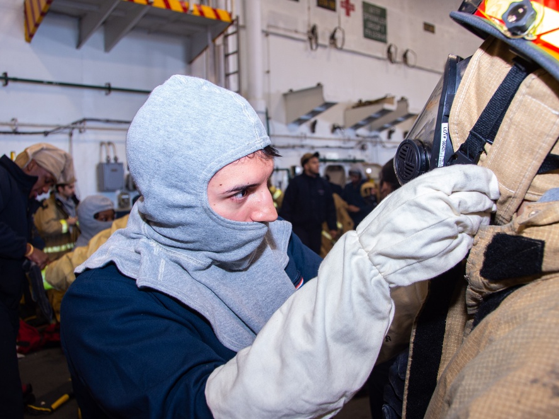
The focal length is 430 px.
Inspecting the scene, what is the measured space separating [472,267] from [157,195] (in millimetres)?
708

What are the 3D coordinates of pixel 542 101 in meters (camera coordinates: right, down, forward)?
(0.43, -0.17, 0.69)

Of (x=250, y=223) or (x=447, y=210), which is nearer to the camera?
(x=447, y=210)

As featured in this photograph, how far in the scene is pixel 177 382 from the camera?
2.89ft

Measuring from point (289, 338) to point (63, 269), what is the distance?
2977 mm

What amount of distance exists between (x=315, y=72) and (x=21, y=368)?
240 inches

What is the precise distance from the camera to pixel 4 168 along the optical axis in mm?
2906

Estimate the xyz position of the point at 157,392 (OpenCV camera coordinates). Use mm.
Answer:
(-243, 365, 861)

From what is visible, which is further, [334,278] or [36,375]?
[36,375]

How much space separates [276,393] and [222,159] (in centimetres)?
52

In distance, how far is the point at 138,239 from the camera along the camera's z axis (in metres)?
1.16

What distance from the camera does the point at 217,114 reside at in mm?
1027

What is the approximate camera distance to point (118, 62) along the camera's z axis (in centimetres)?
565

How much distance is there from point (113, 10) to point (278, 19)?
2935mm

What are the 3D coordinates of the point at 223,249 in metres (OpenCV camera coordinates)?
(-0.14, 0.10, 1.10)

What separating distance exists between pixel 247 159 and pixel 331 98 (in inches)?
279

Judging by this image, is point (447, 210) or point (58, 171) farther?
point (58, 171)

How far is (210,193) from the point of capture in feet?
3.42

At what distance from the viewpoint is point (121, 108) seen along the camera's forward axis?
5.67 meters

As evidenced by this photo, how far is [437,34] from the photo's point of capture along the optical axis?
9542mm

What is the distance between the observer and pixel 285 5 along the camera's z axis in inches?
281

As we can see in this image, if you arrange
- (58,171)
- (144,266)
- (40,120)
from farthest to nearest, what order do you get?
(40,120)
(58,171)
(144,266)

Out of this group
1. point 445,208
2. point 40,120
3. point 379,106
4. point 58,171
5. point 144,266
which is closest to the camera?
point 445,208
